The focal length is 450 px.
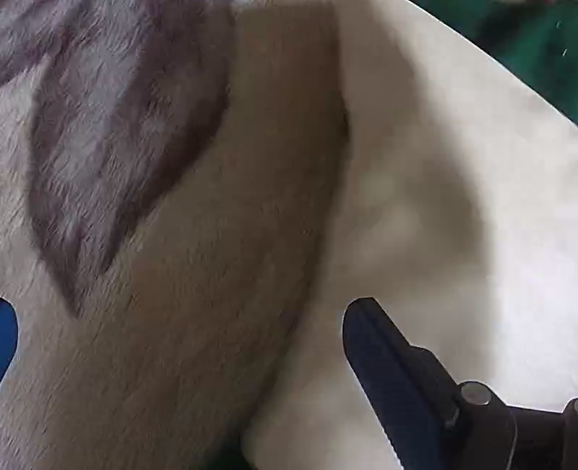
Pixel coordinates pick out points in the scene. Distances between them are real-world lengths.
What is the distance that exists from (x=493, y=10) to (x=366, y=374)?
0.267 m

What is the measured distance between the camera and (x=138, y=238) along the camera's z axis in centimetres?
23.2

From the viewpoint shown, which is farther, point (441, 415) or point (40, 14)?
point (40, 14)

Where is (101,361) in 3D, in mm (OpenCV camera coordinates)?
(-98, 72, 220)

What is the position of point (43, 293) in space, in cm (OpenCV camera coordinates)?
(-13.6, 3.7, 22.1)

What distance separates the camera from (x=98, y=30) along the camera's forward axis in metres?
0.251

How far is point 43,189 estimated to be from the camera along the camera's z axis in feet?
0.757

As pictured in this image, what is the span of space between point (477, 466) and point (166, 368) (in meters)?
0.189

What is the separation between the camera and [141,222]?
0.767 feet

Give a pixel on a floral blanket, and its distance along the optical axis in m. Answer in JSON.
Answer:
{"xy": [101, 134], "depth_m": 0.240}

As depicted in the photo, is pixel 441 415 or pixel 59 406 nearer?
pixel 441 415

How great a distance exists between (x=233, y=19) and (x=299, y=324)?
0.192 metres

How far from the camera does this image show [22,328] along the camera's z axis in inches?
8.52

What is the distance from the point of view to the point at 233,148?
24.6 cm

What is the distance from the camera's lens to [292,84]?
0.843ft

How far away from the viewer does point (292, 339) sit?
0.232 m

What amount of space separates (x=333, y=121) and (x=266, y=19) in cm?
8.2

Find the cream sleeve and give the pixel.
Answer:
[485, 234]

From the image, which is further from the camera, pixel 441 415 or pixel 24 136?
pixel 24 136
